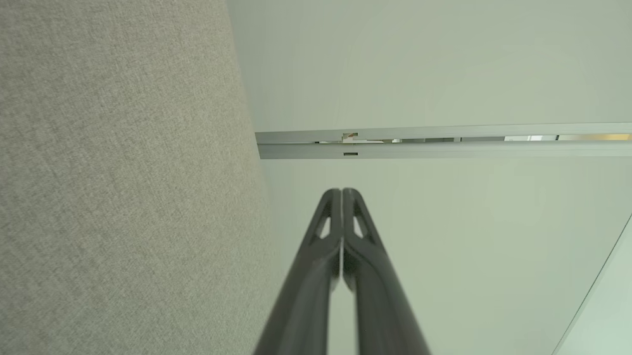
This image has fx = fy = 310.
Is the surface at 521,73 located more distant from the camera compared to the metal rail at pixel 465,141?
A. Yes B. No
B

Is the surface at 510,307 located more distant from the camera compared to the surface at 536,69?
A. No B. Yes
B

Is the surface at 53,306 located more distant from the camera compared to the surface at 564,249?
A. No B. Yes
A

Is the surface at 154,231 located more distant from the camera compared to the surface at 474,21?
A. Yes B. No
B

If you stretched a string from the metal rail at pixel 465,141 straight to the surface at 510,307, how long would it be?
A. 281 cm B. 133 cm C. 63 cm D. 30 cm
C

How far is the surface at 521,73 located from the surface at 154,231?
A. 22 cm B. 33 cm C. 49 cm D. 74 cm
D

